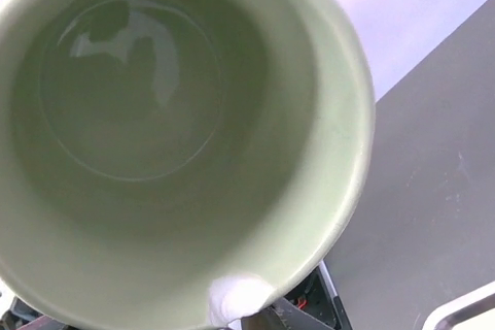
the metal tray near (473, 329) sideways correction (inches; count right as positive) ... 11
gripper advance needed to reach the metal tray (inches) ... 3
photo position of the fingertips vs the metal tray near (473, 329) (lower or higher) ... higher
